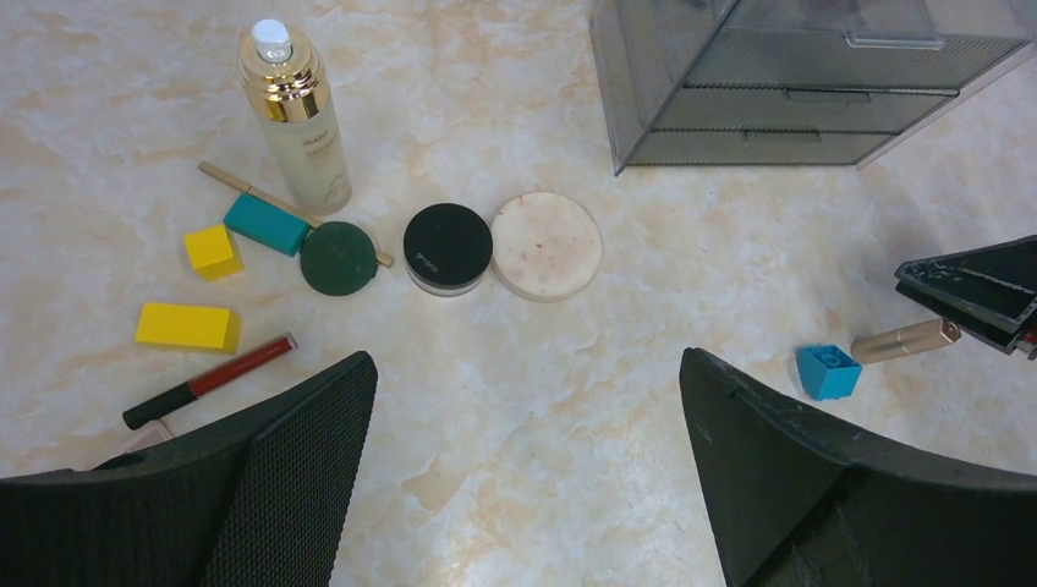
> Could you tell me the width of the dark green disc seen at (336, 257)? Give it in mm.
That'd be about 50mm.
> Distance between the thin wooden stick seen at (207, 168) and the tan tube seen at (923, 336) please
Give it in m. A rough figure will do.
About 0.53m, straight-line.
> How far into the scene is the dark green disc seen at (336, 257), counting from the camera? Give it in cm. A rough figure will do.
Estimated at 37cm.
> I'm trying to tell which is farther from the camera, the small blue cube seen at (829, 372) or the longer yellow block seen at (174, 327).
The small blue cube, by depth.
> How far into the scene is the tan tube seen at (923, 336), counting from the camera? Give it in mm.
The camera is 377mm from the tan tube seen at (923, 336).
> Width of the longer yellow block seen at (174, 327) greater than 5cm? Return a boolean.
false
